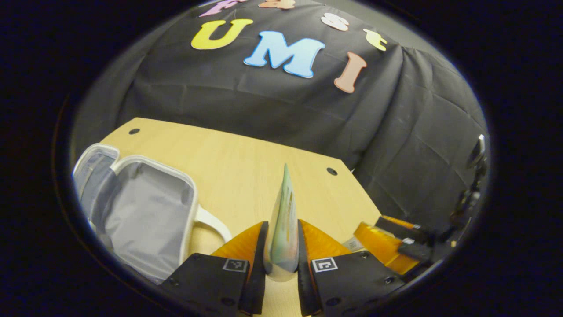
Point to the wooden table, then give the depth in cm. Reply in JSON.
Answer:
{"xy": [237, 154], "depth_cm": 50.8}

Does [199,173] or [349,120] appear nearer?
[199,173]

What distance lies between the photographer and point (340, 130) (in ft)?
2.808

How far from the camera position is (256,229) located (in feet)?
0.361

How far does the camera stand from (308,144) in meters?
0.915

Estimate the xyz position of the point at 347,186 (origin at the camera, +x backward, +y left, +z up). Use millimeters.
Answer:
(-572, -296, -125)

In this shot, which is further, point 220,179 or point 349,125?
point 349,125

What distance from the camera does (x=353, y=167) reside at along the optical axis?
2.914 ft

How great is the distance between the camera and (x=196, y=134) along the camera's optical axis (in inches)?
21.01

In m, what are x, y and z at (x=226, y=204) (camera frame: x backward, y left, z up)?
(-0.300, 0.128, -0.114)

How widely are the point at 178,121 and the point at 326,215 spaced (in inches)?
38.61

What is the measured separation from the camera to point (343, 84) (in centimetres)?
68.6

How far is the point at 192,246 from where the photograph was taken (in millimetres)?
182

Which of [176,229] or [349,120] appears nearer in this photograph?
[176,229]

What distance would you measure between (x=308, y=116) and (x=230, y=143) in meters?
0.503

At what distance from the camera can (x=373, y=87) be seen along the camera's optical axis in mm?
712

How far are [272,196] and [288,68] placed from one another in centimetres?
74.7

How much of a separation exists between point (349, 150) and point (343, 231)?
2.180 feet
